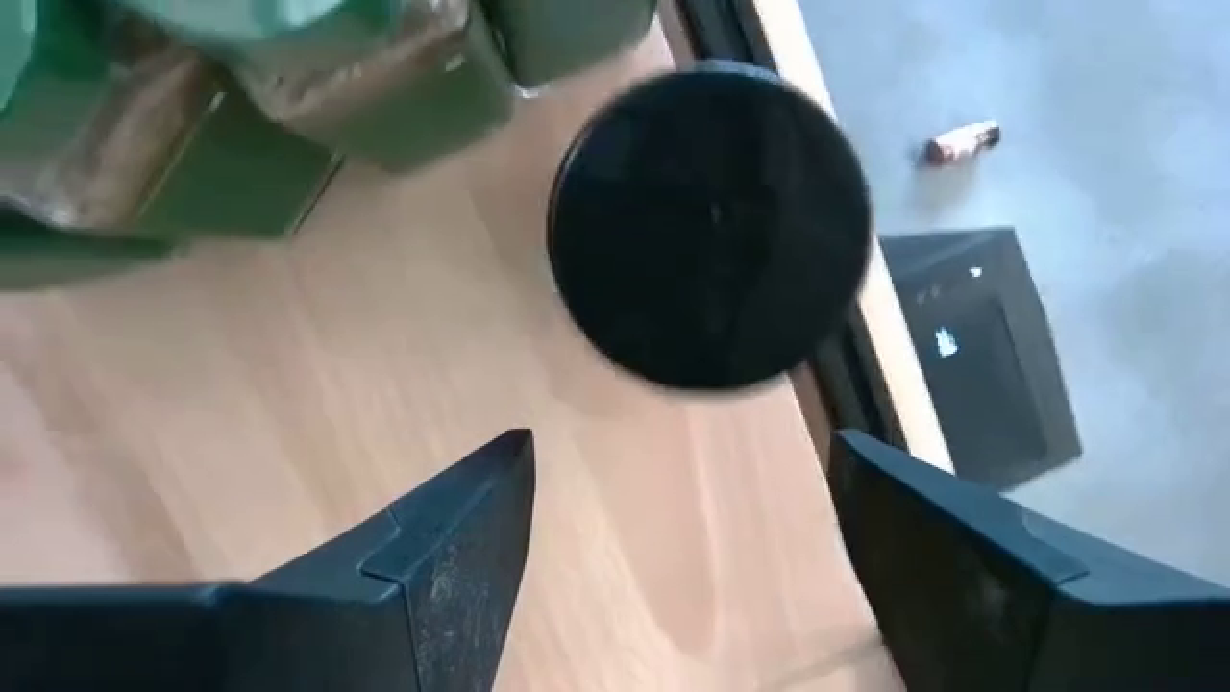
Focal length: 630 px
In terms of the image's left and right, which way does the wooden board near (245,387) go to reach the black lid near (712,222)?
right
Does the black lid near (712,222) have to move farther from or closer to the camera to get to the wooden board near (245,387)?
farther
To reach the black lid near (712,222), which vertical direction in the picture must the wooden board near (245,387) travel?
up
